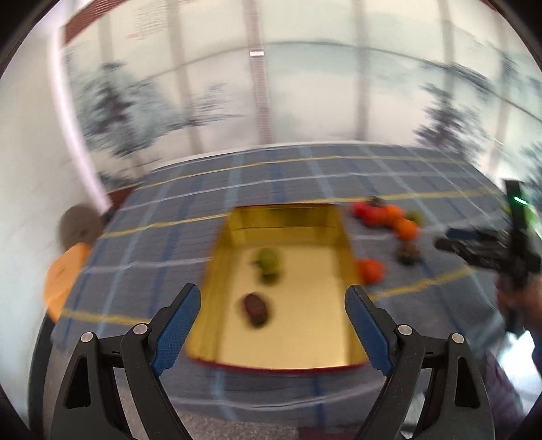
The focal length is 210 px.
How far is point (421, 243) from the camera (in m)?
0.290
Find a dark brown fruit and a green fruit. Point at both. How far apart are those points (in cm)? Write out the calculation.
Dark brown fruit: at (255, 305), depth ≈ 22.4 cm
Green fruit: at (268, 262), depth ≈ 26.6 cm
Difference across the image ≈ 4.6 cm
Depth difference = 26.6 − 22.4 = 4.2 cm
Total distance = √(difference across the image² + depth difference²) = √(4.6² + 4.2²) = 6.2 cm
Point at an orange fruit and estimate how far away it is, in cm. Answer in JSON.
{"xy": [371, 269], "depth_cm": 23.9}
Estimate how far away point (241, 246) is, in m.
0.328
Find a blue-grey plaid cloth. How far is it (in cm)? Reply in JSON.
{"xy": [162, 223], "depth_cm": 39.9}
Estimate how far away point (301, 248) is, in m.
0.312
